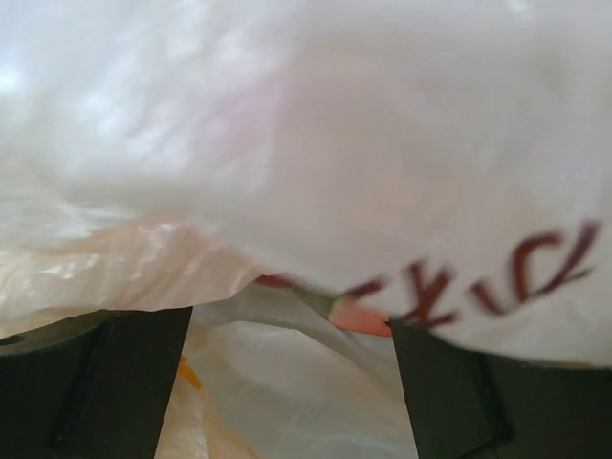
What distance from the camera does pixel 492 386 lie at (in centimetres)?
6.7

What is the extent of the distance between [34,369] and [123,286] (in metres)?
0.049

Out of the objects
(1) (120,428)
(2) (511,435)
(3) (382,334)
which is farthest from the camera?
(3) (382,334)

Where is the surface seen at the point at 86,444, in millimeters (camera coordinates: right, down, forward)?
(-47, 46, 80)

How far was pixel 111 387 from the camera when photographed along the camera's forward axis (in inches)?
3.46

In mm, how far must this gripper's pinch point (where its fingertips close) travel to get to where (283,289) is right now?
38

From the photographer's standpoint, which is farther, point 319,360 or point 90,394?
point 319,360

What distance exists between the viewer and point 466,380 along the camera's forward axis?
7.8 centimetres

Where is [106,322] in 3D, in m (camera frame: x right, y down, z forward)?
(-0.047, 0.022, 0.088)

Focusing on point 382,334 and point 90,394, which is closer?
point 90,394

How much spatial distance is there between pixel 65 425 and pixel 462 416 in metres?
0.080

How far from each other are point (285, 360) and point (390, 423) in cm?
6.0

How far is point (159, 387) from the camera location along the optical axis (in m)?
0.116

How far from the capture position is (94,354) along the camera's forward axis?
0.263 ft

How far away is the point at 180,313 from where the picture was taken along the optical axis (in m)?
0.134

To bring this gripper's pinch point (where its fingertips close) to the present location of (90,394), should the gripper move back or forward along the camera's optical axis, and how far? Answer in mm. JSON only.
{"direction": "back", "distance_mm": 70}

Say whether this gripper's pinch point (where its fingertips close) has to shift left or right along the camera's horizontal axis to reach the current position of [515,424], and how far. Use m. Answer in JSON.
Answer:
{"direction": "right", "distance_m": 0.041}

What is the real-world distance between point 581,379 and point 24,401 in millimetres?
82

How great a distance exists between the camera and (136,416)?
10.1 cm

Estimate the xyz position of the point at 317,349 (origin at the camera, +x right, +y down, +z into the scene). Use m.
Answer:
(0.007, 0.058, 0.185)

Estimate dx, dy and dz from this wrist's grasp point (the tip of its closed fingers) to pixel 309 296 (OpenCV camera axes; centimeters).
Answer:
(0.8, 1.4, 3.5)

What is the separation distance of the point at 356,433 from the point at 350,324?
0.055 meters

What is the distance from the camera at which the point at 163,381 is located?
0.119 metres

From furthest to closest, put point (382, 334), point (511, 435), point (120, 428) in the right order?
point (382, 334), point (120, 428), point (511, 435)

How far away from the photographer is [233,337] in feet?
0.612

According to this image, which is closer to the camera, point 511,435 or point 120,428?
point 511,435

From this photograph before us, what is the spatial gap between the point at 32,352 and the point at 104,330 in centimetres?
2.0
